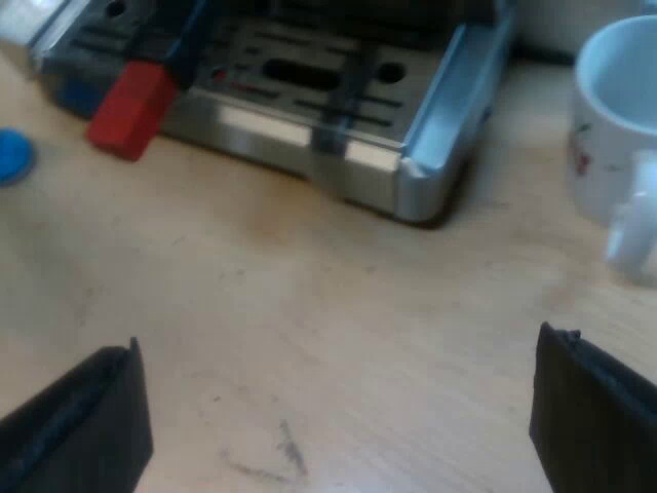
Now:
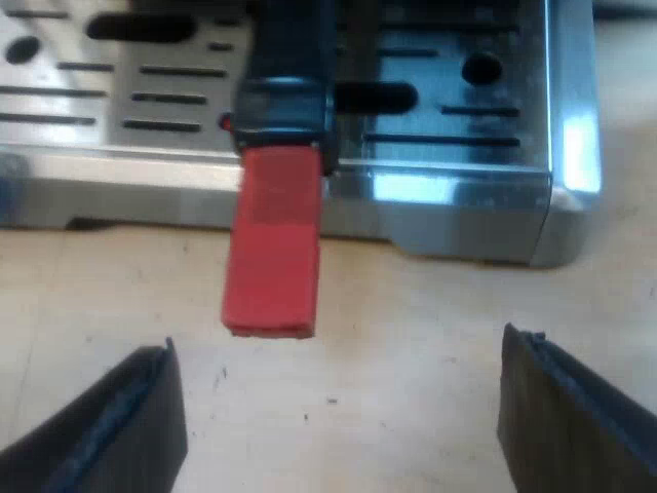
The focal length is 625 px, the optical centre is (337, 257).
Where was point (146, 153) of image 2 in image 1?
hidden
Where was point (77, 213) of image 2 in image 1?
hidden
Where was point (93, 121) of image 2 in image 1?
hidden
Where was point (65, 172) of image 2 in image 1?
hidden
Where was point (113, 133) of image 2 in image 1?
hidden
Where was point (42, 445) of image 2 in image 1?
on the gripper
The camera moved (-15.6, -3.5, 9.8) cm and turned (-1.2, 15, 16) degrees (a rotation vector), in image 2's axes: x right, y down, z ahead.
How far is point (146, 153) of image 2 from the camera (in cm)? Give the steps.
In image 1: hidden, so can't triangulate
Depth by eye ~ 27.8 cm
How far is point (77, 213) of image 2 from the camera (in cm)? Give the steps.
In image 1: hidden, so can't triangulate
Depth by eye ~ 29.5 cm
